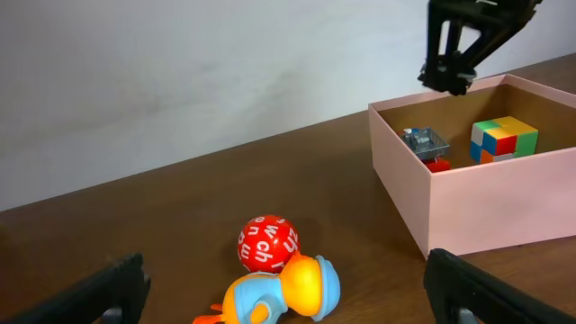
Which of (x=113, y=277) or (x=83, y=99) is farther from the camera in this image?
(x=83, y=99)

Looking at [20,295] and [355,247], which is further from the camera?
[20,295]

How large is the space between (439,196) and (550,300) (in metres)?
0.115

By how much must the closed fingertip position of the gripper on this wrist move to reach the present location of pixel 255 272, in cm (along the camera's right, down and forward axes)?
(-3.1, 7.1, 18.3)

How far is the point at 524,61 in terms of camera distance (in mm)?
660

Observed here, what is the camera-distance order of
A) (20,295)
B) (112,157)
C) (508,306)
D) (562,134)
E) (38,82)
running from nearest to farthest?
1. (508,306)
2. (562,134)
3. (20,295)
4. (38,82)
5. (112,157)

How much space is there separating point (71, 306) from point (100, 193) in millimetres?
605

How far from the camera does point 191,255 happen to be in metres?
0.365

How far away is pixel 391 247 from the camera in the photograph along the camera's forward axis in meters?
0.307

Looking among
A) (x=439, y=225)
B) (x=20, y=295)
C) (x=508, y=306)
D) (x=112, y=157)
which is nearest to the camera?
(x=508, y=306)

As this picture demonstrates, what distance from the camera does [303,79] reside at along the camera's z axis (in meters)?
0.603

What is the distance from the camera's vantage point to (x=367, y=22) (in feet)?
1.887

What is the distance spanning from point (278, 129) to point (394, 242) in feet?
1.276

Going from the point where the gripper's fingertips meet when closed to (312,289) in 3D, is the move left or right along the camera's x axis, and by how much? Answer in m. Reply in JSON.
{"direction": "right", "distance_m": 0.021}

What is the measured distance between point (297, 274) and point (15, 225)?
59.5cm

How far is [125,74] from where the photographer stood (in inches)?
21.19

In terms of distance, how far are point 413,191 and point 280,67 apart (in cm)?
39.8

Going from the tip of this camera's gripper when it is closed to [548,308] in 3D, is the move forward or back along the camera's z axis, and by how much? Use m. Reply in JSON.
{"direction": "back", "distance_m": 0.036}

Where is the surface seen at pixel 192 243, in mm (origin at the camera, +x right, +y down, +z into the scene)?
(-127, 106, 384)

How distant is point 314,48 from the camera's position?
0.578 m

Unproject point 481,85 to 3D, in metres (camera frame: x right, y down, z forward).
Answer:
(0.248, -0.100, 0.372)

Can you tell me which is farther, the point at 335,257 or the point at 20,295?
the point at 20,295

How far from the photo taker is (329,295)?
237 millimetres

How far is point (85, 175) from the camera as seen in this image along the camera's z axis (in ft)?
1.993

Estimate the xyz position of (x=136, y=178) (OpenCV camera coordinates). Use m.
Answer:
(-0.313, 0.033, 0.599)

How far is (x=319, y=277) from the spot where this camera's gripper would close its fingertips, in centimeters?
15.9

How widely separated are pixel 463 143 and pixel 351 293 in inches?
11.00
